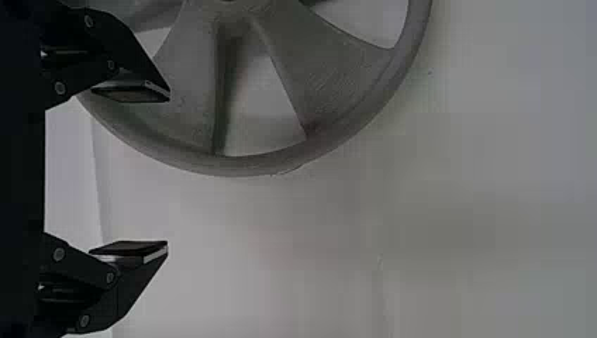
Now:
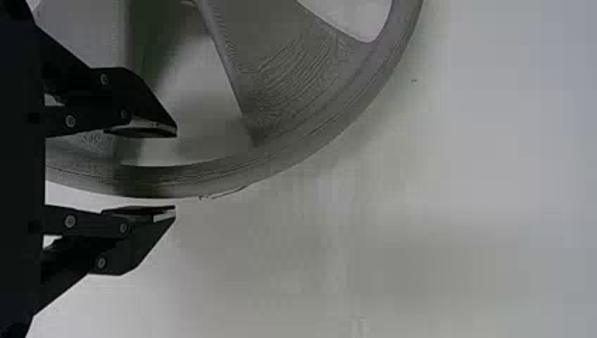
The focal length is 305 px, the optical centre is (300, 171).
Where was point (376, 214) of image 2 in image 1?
[397, 185]
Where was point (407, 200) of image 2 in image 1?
[422, 173]
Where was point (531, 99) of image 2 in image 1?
[536, 82]
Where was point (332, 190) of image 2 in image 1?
[362, 168]
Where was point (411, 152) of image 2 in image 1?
[426, 135]
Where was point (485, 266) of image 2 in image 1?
[487, 223]
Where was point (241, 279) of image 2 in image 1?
[297, 234]
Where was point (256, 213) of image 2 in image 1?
[306, 186]
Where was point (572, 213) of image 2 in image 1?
[569, 179]
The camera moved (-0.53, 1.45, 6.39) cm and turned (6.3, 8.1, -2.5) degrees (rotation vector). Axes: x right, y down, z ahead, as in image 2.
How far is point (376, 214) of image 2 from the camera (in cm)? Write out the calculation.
Same point in image 1: (397, 185)
Lens distortion: small
Without the rotation = (397, 185) rotated by (-6.3, -8.1, 2.5) degrees = (351, 221)
Disparity in x = 351 - 376 = -25 px
Pixels from centre = 351 - 300 = 51 px
Depth = (focal length × move right - pixels from centre × move ahead) / disparity = (305 × (-0.53) - 51 × 6.39) / (-25) = (-161.65 - 325.89) / (-25) = -487.54 / (-25) = 19.5 cm
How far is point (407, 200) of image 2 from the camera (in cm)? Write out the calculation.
Same point in image 1: (422, 173)
Lens distortion: small
Without the rotation = (422, 173) rotated by (-6.3, -8.1, 2.5) degrees = (374, 210)
Disparity in x = 374 - 407 = -33 px
Pixels from centre = 374 - 300 = 74 px
Depth = (focal length × move right - pixels from centre × move ahead) / disparity = (305 × (-0.53) - 74 × 6.39) / (-33) = (-161.65 - 472.86) / (-33) = -634.51 / (-33) = 19.2 cm
